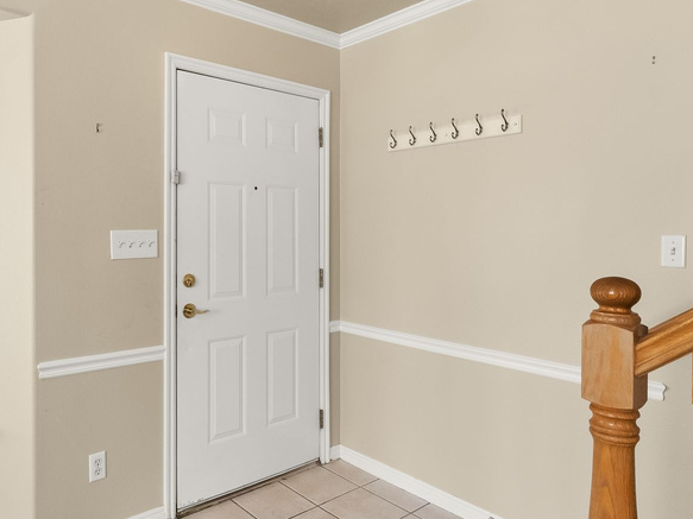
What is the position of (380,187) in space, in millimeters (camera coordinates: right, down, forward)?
(163, -410, 3014)

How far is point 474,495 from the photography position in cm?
268

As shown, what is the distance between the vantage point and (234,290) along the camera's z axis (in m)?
2.70

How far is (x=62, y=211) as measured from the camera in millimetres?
2025

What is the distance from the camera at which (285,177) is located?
291 centimetres

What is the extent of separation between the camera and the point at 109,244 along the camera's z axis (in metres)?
2.19

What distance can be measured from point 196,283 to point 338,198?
3.54ft

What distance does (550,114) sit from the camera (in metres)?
2.42

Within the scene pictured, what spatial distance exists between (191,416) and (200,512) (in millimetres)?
481

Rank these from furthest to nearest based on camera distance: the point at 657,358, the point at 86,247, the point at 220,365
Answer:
1. the point at 220,365
2. the point at 86,247
3. the point at 657,358

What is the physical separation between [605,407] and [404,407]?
182cm

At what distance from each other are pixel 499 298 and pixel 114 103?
1961 mm

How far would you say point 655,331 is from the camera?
118 cm

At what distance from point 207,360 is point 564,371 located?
160 cm

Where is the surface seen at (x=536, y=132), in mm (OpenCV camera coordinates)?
(791, -556, 2453)

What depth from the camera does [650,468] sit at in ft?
7.28

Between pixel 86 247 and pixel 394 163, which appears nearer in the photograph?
pixel 86 247

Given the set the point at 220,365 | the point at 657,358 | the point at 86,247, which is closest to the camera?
the point at 657,358

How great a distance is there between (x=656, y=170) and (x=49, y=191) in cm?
236

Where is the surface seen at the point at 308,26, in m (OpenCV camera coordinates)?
(-0.24, -1.32, 2.95)

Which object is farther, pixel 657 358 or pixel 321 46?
pixel 321 46

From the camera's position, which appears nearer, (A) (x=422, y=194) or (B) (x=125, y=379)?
(B) (x=125, y=379)

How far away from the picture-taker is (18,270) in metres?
1.95
